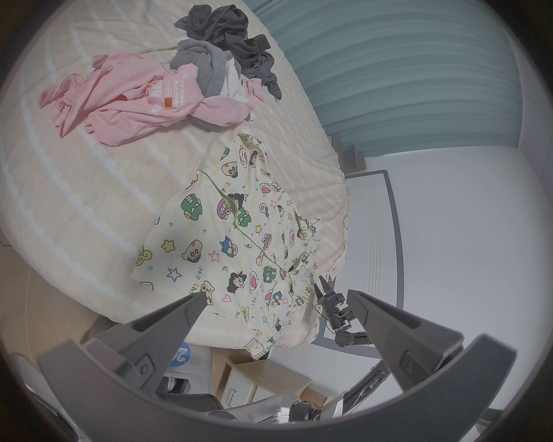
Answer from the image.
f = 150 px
The point at (289, 311) appears at a camera distance of 18.2 in.
The point at (209, 284) appears at a camera distance of 10.9 in.
The range from the camera to the point at (312, 329) is 25.6 in.
Of the point at (365, 119) and the point at (306, 196), the one nearer the lens is the point at (306, 196).
The camera is separated from the point at (278, 164) by 20.2 in.
The camera is separated from the point at (205, 205) by 11.1 in.
